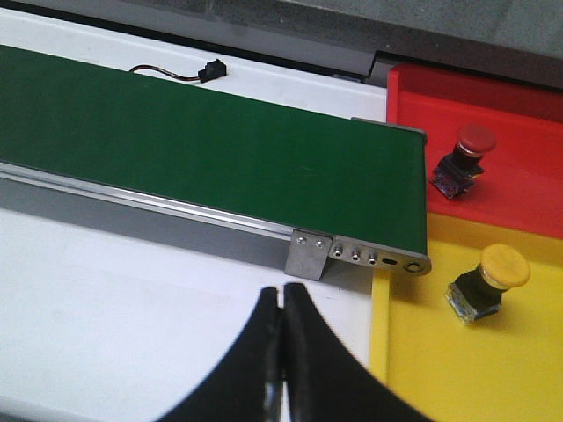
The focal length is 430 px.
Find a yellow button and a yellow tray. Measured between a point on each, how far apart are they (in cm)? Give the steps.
Yellow button: pixel (505, 267), depth: about 33.7 cm
Yellow tray: pixel (493, 368), depth: about 35.7 cm
Gap in the image plane: about 8.6 cm
Depth gap = 35.7 - 33.7 = 2.0 cm
Total distance = sqrt(gap in the image plane^2 + depth gap^2) = sqrt(8.6^2 + 2.0^2) = 8.8 cm
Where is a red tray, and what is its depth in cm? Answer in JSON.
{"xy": [516, 193], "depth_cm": 48.6}
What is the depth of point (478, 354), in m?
0.364
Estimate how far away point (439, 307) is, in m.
0.388
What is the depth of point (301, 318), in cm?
9.3
